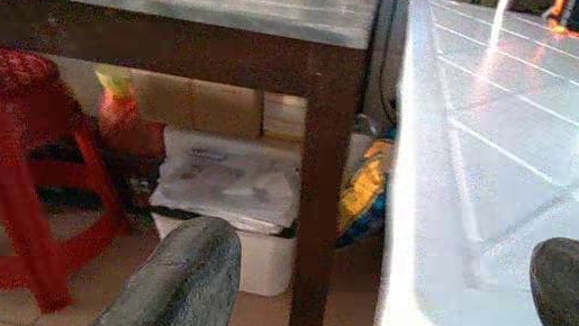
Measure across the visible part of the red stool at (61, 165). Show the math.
Actual span ≈ 48.6 cm
Edges: (61, 81), (61, 307)
Apparent span = 307 - 81 = 226 px
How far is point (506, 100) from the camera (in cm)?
38.9
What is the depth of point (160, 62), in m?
0.565
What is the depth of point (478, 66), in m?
0.465
